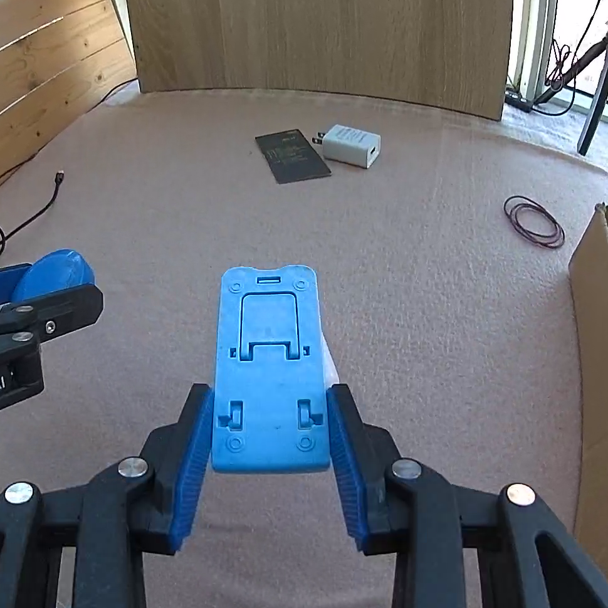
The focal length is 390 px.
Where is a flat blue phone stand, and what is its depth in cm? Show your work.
Location: (267, 356)
Opposite edges: (215, 367), (329, 371)
Span in the image = √((329 - 215)² + (371 - 367)²) = 114 px
Actual span ≈ 3.8 cm
Depth = focal length × actual span / span in the image = 390 × 3.8 / 114 = 13.0 cm
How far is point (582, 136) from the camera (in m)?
0.324
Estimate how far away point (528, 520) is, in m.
0.053
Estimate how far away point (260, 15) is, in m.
0.418
